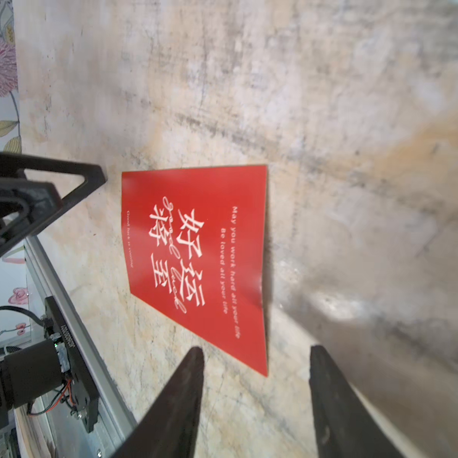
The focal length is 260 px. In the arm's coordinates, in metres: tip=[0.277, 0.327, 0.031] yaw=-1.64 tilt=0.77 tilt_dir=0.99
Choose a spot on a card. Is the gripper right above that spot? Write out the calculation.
Card: at (199, 254)
Going straight down, the gripper lands at: (287, 341)
Offset right in the image ≈ -0.054 m
Offset up in the image ≈ 0.028 m
Image right, in the arm's axes = (cos(yaw), sin(yaw)) = (cos(-1.64), sin(-1.64)) = (-0.069, -0.998)
Image up, in the arm's axes = (-sin(yaw), cos(yaw)) = (0.998, -0.069)
Move = offset right · image right + offset up · image up = -0.054 · (-0.069, -0.998) + 0.028 · (0.998, -0.069) = (0.032, 0.052) m
Goal = tip + move = (0.277, 0.327) + (0.032, 0.052) = (0.309, 0.379) m
Distance to move = √(0.032² + 0.052²) = 0.061 m
Lined up (within 0.02 m)? 0.061 ≥ 0.02, so no
